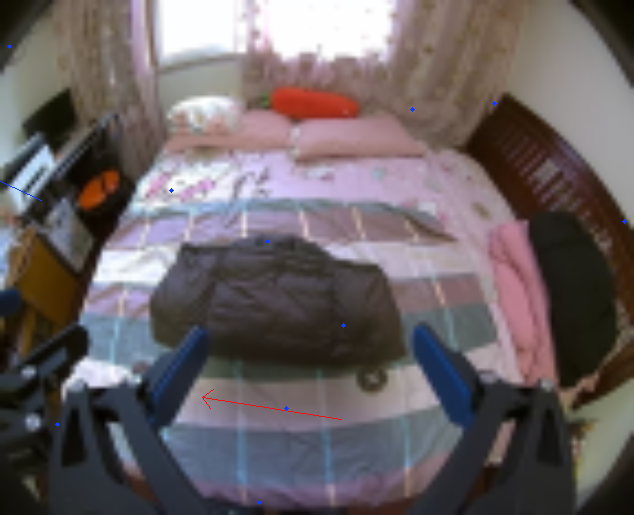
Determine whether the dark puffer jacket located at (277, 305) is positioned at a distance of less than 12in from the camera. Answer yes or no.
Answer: No
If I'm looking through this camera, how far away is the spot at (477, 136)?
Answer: About 49.6in
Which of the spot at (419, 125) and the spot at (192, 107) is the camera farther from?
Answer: The spot at (419, 125)
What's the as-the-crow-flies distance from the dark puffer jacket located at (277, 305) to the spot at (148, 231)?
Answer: About 24.2in
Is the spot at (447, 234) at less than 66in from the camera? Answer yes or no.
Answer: Yes
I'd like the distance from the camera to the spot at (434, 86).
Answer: About 40.8in
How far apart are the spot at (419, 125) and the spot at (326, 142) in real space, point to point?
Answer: About 28.1in
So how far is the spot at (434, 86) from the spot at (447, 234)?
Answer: About 38.2in
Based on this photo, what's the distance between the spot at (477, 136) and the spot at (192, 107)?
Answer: About 69.9in
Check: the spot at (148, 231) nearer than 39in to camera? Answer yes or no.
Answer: Yes
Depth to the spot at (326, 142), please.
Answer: About 40.3in
